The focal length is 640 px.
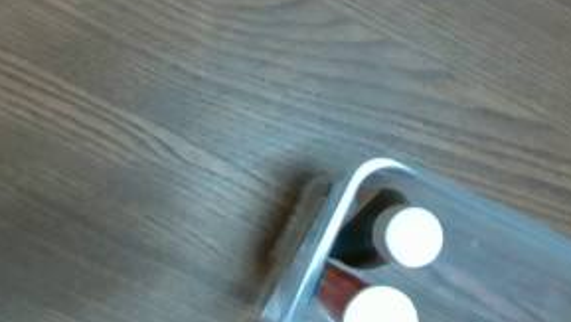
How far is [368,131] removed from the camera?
44.2 centimetres

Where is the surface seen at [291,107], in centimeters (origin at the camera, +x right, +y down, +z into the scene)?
(0.3, -3.5, 42.9)

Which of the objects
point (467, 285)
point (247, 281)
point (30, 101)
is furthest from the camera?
point (467, 285)

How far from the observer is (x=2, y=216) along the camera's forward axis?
1.258 feet

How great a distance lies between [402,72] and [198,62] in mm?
139

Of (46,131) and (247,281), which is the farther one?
(247,281)

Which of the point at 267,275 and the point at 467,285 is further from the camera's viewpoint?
the point at 467,285

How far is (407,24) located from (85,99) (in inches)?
8.76

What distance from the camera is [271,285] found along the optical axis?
16.77 inches

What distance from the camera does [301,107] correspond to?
431 millimetres

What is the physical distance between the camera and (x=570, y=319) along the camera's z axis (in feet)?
1.56

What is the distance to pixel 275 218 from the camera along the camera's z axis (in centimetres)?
42.6

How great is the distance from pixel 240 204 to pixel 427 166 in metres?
0.13

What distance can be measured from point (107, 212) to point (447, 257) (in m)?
0.23

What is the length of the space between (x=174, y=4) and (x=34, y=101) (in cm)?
10.9

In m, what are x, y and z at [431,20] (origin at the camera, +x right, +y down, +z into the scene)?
(0.099, -0.096, 0.454)

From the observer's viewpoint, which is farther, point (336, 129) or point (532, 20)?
point (532, 20)

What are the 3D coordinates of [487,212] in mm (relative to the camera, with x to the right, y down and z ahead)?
(135, 35, 458)

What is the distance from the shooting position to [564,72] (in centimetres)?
47.8

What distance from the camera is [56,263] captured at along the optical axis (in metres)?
0.39

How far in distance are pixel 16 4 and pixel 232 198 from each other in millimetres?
185

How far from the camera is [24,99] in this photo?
0.39m

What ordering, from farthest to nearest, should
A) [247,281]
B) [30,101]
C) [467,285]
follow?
1. [467,285]
2. [247,281]
3. [30,101]
